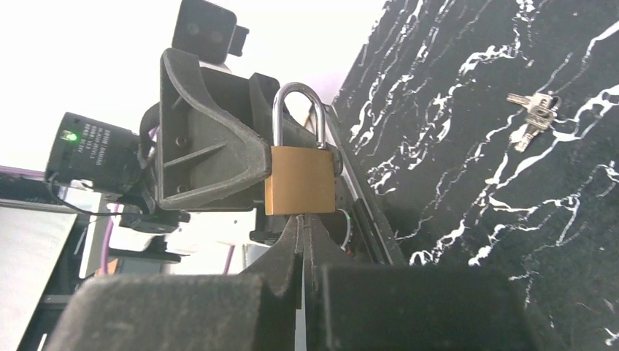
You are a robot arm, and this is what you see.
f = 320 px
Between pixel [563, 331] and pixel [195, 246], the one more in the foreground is pixel [563, 331].
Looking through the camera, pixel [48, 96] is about 55 cm away.
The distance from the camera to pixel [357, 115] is 54 cm.
